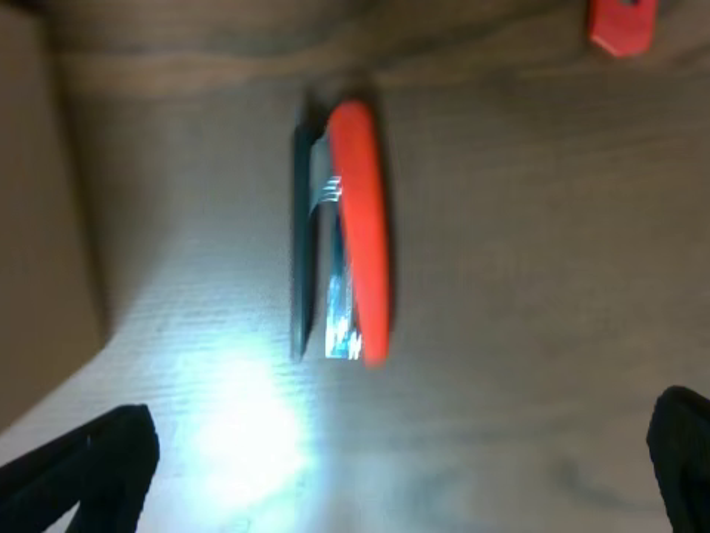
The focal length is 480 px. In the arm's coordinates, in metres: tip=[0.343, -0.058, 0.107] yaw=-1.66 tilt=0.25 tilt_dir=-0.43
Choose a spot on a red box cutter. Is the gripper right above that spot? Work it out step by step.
Red box cutter: at (337, 176)
Where the gripper would land: (364, 305)
Error right in the picture: about -0.010 m
Error up in the picture: about 0.050 m
Picture right, in the arm's axes = (cos(yaw), sin(yaw)) = (cos(-1.66), sin(-1.66)) = (-0.089, -0.996)
Picture up, in the arm's axes = (-sin(yaw), cos(yaw)) = (0.996, -0.089)
Move = error right * picture right + error up * picture up = -0.010 * (-0.089, -0.996) + 0.050 * (0.996, -0.089) = (0.051, 0.006) m
Goal = tip + move = (0.343, -0.058) + (0.051, 0.006) = (0.394, -0.052) m
Length of the move = sqrt(0.051^2 + 0.006^2) = 0.051 m
Lined up (within 0.02 m)? 0.051 >= 0.02, so no
